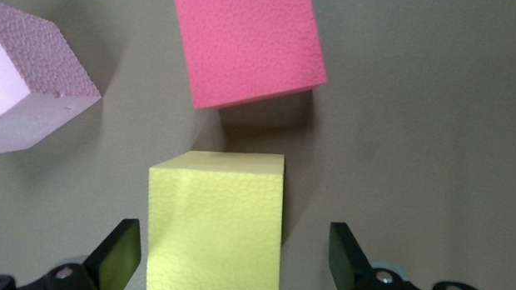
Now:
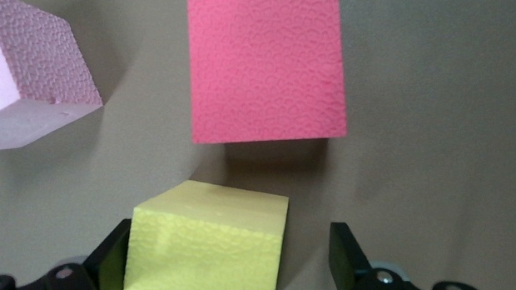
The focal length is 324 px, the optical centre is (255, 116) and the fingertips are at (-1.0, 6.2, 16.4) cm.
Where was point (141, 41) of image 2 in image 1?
[129, 32]
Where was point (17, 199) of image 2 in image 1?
[33, 197]
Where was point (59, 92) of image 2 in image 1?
[61, 86]
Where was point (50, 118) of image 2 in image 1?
[55, 114]
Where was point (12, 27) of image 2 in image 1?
[10, 30]
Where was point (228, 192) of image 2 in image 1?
[229, 155]
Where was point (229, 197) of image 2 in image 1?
[231, 157]
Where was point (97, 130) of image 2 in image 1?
[99, 121]
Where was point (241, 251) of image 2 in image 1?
[249, 193]
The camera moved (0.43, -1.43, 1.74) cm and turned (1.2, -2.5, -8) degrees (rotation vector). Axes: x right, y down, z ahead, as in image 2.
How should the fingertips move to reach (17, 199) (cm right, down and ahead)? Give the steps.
Same point in image 1: (33, 197)
Lens distortion: small
With the camera's turn undone = (33, 197) rotated by (-1.2, 2.5, 8) degrees = (43, 172)
Parallax in y = 172 - 199 = -27 px
Pixels from centre = 172 - 116 = 56 px
Depth = (focal length * move down - pixels from centre * move ahead) / parallax = (324 * (-1.43) - 56 * 1.74) / (-27) = (-463.32 - 97.44) / (-27) = -560.76 / (-27) = 20.8 cm
Right of the camera: about -15.5 cm
Down from the camera: about 5.4 cm
From the fingertips = (right, down, depth) - fingertips = (-15.5, 5.4, 20.8) - (-1.0, 6.2, 16.4) = (-14.5, -0.8, 4.4) cm
Between the fingers? no
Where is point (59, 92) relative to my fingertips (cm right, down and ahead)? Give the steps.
Same point in image 1: (61, 86)
Lens distortion: small
With the camera's turn undone = (61, 86) rotated by (-1.2, 2.5, 8) degrees = (86, 68)
Parallax in x = 86 - 59 = 27 px
Pixels from centre = 86 - 255 = -169 px
Depth = (focal length * move right - pixels from centre * move ahead) / parallax = (324 * 0.43 - (-169) * 1.74) / 27 = (139.32 - (-294.06)) / 27 = 433.38 / 27 = 16.1 cm
Right of the camera = (x - centre x) * depth / focal length = (59 - 255) * 16.1 / 324 = -9.7 cm
Down from the camera = (y - centre y) * depth / focal length = (92 - 116) * 16.1 / 324 = -1.2 cm
From the fingertips = (right, down, depth) - fingertips = (-9.7, -1.2, 16.1) - (-1.0, 6.2, 16.4) = (-8.7, -7.4, -0.3) cm
Between the fingers? no
